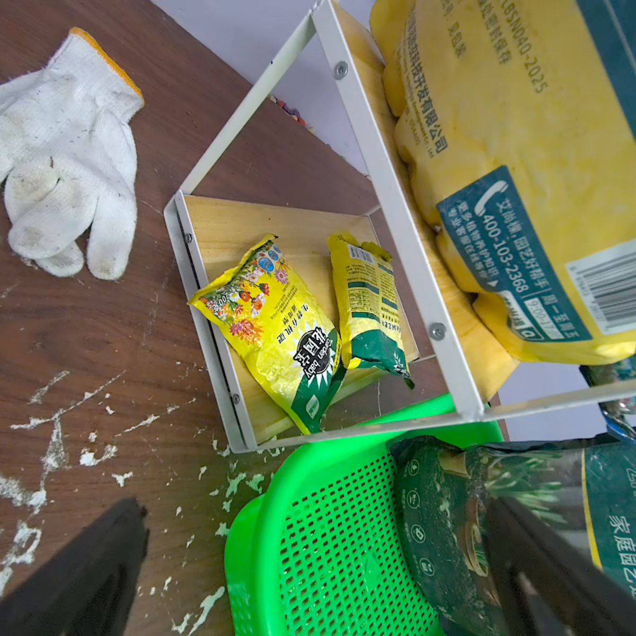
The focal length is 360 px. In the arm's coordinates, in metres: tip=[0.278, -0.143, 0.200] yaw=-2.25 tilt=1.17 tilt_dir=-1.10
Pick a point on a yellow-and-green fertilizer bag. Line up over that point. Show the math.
Yellow-and-green fertilizer bag: pixel (363, 270)
Spot straight below the gripper: (88, 526)
Offset right in the image ≈ 0.185 m
Offset up in the image ≈ 0.228 m
Image right, in the arm's axes = (cos(yaw), sin(yaw)) = (cos(-2.25), sin(-2.25)) = (-0.628, -0.778)
Image up, in the arm's axes = (-sin(yaw), cos(yaw)) = (0.778, -0.628)
Move = offset right · image right + offset up · image up = 0.185 · (-0.628, -0.778) + 0.228 · (0.778, -0.628) = (0.061, -0.287) m
Goal = tip + move = (0.278, -0.143) + (0.061, -0.287) = (0.339, -0.430) m
Distance to move = √(0.061² + (-0.287)²) = 0.293 m
Already lined up (within 0.02 m)? 0.293 ≥ 0.02, so no
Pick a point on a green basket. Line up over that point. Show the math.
Green basket: pixel (314, 555)
Spot straight below the gripper: (88, 526)
Offset right in the image ≈ 0.177 m
Offset up in the image ≈ -0.018 m
Image right, in the arm's axes = (cos(yaw), sin(yaw)) = (cos(-2.25), sin(-2.25)) = (-0.628, -0.778)
Image up, in the arm's axes = (-sin(yaw), cos(yaw)) = (0.778, -0.628)
Move = offset right · image right + offset up · image up = 0.177 · (-0.628, -0.778) + (-0.018) · (0.778, -0.628) = (-0.125, -0.126) m
Goal = tip + move = (0.278, -0.143) + (-0.125, -0.126) = (0.153, -0.269) m
Distance to move = √((-0.125)² + (-0.126)²) = 0.177 m
Already lined up (within 0.02 m)? 0.177 ≥ 0.02, so no
